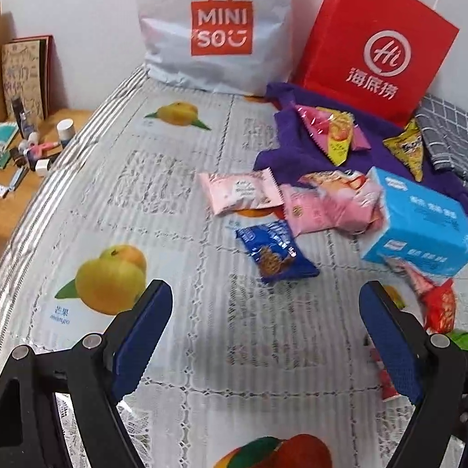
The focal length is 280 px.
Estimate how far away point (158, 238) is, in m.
0.219
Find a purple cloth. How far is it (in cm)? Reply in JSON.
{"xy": [298, 149], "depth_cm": 29.4}
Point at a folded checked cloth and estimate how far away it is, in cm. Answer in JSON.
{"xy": [460, 140], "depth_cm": 51.5}
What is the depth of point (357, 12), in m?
0.328
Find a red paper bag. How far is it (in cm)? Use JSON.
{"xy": [378, 44], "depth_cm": 36.4}
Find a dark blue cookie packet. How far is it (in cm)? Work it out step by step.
Position in the image: (275, 252)
Edge pixels: (255, 265), (295, 241)
Size in the image = sqrt((295 - 255)**2 + (265 - 241)**2) = 47 px
True size ~ 4.0 cm
Distance from the camera = focal length * true size / size in the image = 280 * 4.0 / 47 = 23.8 cm
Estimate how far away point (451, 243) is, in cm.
24.9
